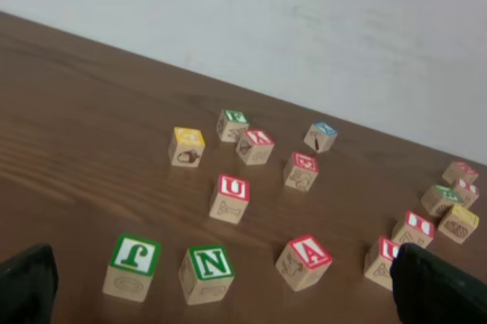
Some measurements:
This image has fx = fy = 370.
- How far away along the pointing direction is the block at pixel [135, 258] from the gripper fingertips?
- 11.6 centimeters
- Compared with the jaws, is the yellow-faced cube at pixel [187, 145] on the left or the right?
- Left
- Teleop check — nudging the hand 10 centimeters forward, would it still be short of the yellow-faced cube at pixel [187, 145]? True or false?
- True
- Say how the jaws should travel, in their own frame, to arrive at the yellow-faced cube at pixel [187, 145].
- 3.4 centimeters to the left; 10.5 centimeters down; 27.0 centimeters forward
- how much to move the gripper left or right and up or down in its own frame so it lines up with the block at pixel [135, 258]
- 5.8 centimeters to the left; 11.3 centimeters down
